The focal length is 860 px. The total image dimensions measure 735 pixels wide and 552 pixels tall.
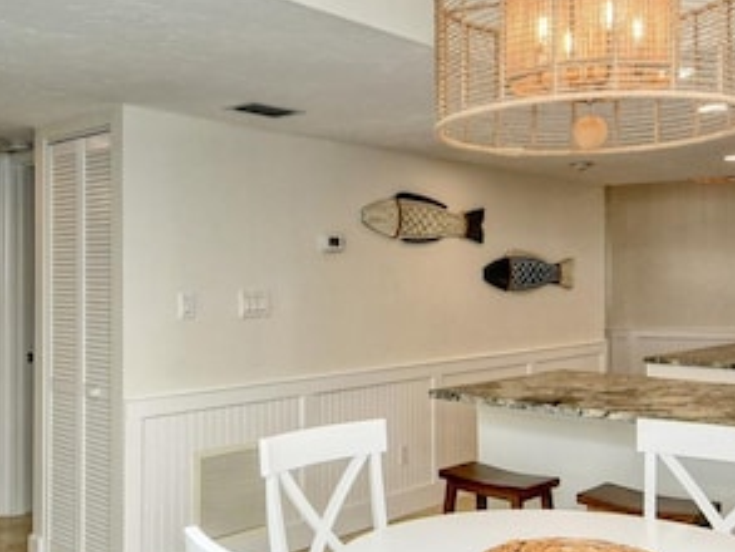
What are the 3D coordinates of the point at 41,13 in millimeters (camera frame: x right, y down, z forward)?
(-893, -717, 2328)

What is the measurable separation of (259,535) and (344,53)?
2.42 meters

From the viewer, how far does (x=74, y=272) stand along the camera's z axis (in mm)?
3912

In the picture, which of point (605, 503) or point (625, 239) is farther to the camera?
point (625, 239)

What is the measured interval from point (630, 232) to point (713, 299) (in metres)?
0.97

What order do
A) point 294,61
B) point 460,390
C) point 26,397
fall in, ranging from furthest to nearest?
point 26,397, point 460,390, point 294,61

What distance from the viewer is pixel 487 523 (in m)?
2.25

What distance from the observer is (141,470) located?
3656mm

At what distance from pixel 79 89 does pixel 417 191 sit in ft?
7.54

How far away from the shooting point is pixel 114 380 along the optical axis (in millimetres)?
3651

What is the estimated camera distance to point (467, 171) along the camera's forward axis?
547 cm

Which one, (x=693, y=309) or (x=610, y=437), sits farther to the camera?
(x=693, y=309)

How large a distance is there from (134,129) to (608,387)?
225 cm

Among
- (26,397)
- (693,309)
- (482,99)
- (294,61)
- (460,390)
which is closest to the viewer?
(482,99)

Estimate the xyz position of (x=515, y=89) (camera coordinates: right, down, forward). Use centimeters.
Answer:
(28, -35, 163)

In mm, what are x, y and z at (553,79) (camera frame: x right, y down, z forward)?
(330, -352, 1544)

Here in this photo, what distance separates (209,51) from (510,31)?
1376 mm

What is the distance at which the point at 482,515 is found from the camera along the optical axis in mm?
2333

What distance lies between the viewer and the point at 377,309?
4823mm

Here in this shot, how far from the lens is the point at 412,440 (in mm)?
5016

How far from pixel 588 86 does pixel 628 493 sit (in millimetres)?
1939

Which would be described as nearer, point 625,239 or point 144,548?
point 144,548

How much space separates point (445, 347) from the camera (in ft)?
17.3
